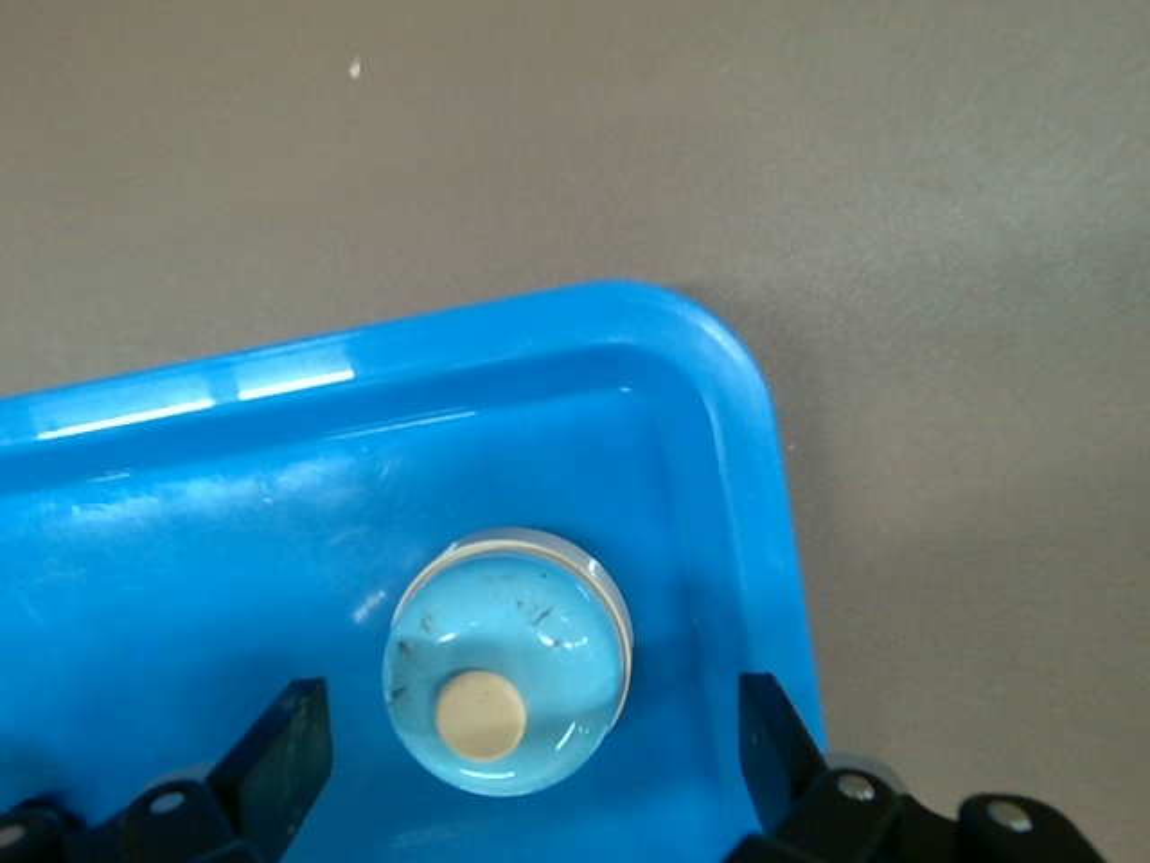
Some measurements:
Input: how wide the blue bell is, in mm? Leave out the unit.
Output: 60
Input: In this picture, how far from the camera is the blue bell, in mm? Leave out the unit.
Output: 153
